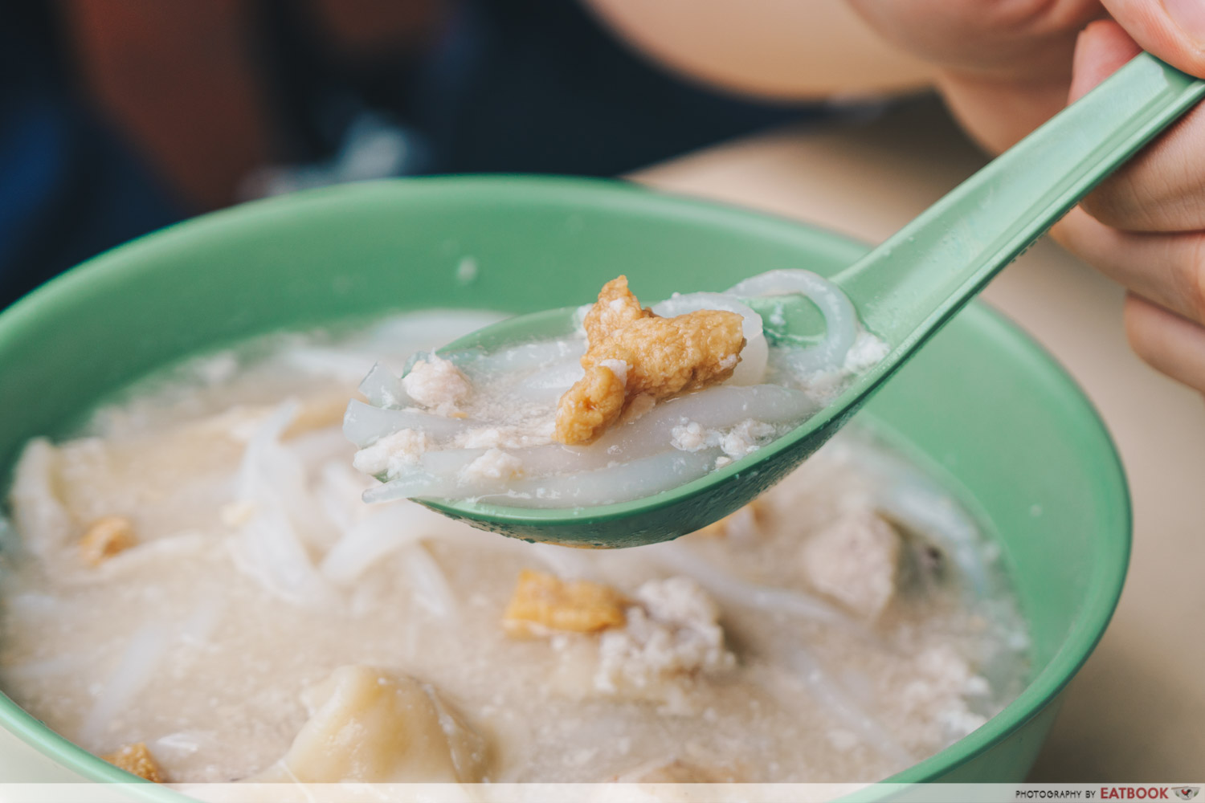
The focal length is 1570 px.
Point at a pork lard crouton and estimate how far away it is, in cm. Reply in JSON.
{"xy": [643, 360], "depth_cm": 20.5}
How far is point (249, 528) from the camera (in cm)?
25.7
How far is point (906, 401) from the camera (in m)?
0.290
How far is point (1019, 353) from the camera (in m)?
0.261
